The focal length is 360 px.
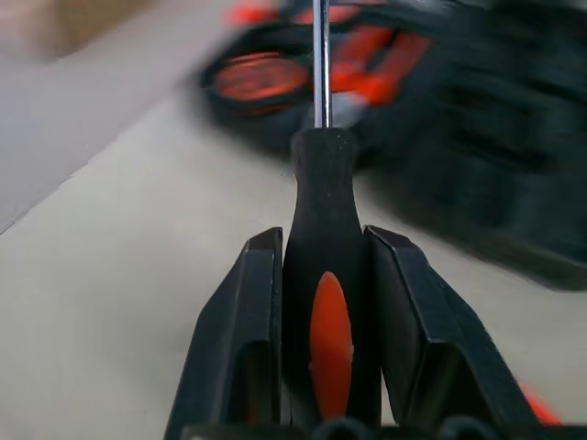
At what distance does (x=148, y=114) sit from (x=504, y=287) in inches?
8.46

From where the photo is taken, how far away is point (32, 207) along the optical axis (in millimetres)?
191

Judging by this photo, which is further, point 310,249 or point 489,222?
point 489,222

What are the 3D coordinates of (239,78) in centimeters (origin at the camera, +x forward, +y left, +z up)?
(22.7, 3.4, 8.9)

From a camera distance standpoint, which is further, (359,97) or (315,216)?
(359,97)

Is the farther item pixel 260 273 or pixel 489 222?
pixel 489 222

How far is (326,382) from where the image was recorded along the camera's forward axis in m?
0.068

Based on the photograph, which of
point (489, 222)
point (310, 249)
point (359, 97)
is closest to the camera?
point (310, 249)

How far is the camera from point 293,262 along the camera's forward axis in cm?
8.2

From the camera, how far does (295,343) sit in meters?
0.072

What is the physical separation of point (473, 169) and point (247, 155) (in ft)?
0.408

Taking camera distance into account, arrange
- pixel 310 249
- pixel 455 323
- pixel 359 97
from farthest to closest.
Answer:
pixel 359 97
pixel 310 249
pixel 455 323

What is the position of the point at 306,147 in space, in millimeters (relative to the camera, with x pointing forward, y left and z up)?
(96, -3, 19)

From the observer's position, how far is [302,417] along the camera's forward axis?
0.227ft

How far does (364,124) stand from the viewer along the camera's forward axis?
213mm

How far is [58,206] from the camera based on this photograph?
19.0cm

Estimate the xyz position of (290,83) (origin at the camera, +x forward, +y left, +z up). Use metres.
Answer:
(0.223, 0.002, 0.084)

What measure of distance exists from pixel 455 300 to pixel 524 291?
0.444ft

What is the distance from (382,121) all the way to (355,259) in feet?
0.510

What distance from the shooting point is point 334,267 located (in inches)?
3.03

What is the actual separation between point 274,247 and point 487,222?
0.470 ft

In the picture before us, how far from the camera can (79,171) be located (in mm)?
201

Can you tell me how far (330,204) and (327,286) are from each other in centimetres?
2.1
